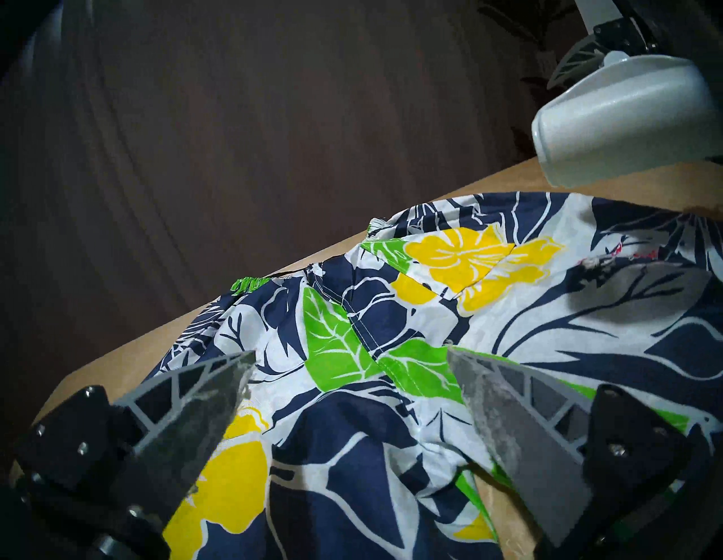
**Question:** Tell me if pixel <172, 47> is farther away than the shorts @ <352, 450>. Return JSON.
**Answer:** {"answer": true}

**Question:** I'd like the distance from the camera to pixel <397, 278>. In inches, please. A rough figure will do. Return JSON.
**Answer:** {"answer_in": 10}

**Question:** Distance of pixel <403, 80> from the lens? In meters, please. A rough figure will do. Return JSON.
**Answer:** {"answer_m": 1.04}

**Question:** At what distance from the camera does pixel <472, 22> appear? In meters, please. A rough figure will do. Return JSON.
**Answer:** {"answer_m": 1.02}

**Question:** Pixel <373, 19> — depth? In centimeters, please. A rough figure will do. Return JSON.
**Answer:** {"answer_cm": 93}

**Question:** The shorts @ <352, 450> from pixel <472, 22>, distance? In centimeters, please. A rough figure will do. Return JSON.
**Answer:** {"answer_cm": 162}

